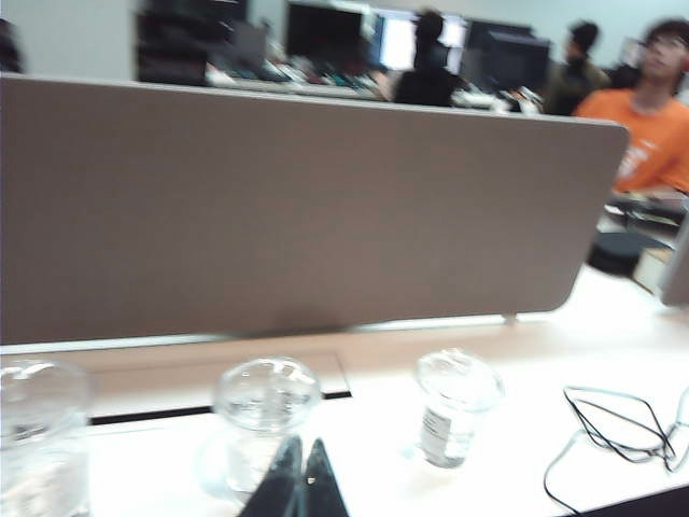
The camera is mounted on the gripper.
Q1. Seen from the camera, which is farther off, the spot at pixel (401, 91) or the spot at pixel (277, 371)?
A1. spot at pixel (401, 91)

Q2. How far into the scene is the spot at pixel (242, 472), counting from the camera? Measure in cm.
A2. 45.7

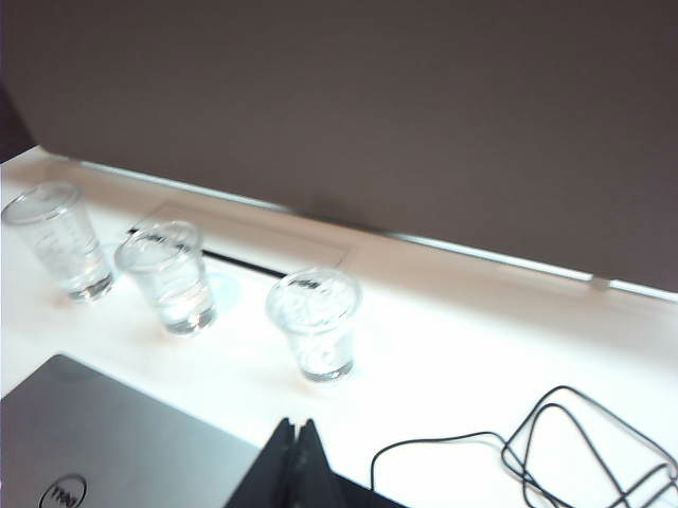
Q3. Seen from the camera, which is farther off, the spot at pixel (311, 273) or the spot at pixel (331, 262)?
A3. spot at pixel (331, 262)

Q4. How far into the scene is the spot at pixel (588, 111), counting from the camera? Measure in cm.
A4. 45.2

